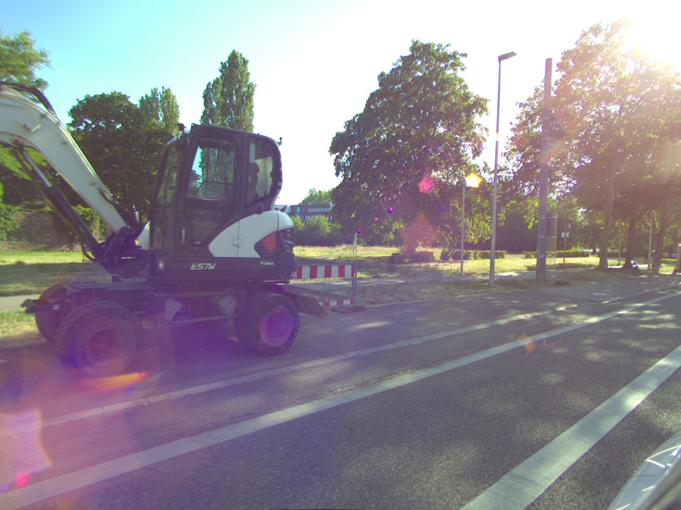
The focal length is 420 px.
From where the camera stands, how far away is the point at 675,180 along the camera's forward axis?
3004 cm

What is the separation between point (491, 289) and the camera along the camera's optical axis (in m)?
14.7

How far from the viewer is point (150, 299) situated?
508 centimetres

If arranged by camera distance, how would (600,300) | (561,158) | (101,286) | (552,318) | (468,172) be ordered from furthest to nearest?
(468,172)
(561,158)
(600,300)
(552,318)
(101,286)

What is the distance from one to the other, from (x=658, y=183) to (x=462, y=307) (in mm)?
28129

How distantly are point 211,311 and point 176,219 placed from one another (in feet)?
5.95

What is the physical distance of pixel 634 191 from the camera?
31.3 metres

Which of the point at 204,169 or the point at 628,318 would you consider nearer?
the point at 204,169

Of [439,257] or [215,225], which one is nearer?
[215,225]

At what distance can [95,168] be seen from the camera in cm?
495

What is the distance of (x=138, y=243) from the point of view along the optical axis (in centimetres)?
548

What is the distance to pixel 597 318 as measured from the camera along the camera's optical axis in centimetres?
1006

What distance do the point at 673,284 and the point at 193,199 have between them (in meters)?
24.0

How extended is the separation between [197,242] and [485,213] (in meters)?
26.7

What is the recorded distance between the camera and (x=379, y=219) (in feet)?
102

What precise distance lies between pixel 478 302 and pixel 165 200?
29.2 ft

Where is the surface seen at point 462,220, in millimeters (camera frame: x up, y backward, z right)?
(2418, -31021, 8780)

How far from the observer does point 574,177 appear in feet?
84.6

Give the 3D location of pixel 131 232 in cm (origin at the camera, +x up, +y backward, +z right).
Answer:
(28, -534, -270)

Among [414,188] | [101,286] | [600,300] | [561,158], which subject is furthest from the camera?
[414,188]

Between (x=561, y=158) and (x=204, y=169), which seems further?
(x=561, y=158)

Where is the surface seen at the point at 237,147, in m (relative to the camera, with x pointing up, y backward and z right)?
(1.28, -5.14, -1.27)

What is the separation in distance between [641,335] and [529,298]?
4.80 m
